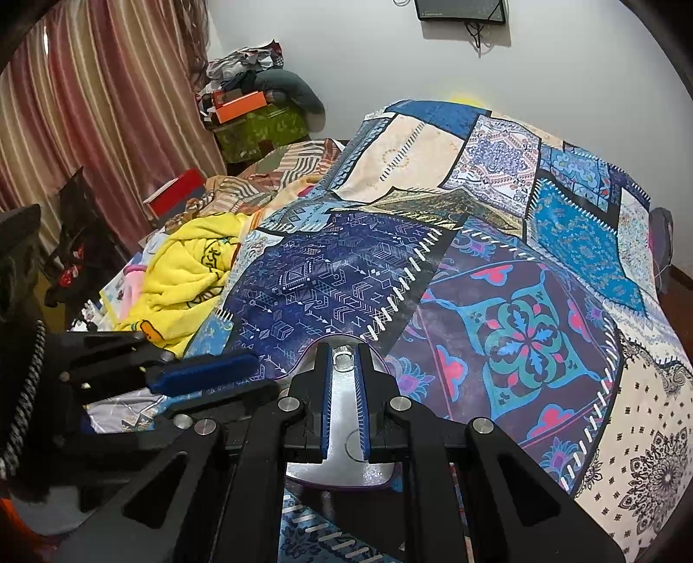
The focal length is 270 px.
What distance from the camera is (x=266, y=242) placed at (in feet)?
1.184

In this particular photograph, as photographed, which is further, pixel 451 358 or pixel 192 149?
pixel 192 149

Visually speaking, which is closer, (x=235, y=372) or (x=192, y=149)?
(x=235, y=372)

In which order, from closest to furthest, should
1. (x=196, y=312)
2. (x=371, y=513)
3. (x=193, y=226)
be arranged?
(x=371, y=513) < (x=196, y=312) < (x=193, y=226)

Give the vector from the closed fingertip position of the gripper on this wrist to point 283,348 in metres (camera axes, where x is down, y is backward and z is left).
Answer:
(0.013, -0.076, 0.044)

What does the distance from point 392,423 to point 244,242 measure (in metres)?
0.364

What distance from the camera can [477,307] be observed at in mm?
187

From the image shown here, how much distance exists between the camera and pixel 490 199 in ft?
1.285

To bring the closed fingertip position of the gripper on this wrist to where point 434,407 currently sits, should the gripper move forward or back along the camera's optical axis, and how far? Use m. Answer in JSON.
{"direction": "forward", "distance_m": 0.032}

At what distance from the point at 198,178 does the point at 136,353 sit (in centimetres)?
119.2

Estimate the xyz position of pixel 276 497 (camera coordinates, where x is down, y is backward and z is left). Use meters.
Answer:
(0.049, -0.047, 0.014)

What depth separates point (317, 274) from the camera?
0.238 meters

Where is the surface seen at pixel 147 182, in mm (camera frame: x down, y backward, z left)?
(-669, -1298, 1218)

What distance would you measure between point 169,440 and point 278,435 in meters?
0.047

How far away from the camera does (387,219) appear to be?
0.270m

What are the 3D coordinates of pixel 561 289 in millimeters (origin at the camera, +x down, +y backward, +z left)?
(3, -177, -201)

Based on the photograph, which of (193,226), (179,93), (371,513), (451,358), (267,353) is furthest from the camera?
(179,93)

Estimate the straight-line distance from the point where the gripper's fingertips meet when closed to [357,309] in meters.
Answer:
0.093

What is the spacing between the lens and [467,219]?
259 millimetres

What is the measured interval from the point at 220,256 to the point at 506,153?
2.026 ft

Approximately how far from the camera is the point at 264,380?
0.377 ft

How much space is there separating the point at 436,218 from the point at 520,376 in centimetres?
18.0

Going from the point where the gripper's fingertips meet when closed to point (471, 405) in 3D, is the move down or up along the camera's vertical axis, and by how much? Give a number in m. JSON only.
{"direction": "down", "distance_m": 0.046}

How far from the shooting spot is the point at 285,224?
37.4 centimetres

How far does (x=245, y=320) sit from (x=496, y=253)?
24.2 cm

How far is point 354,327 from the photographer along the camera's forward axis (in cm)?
20.8
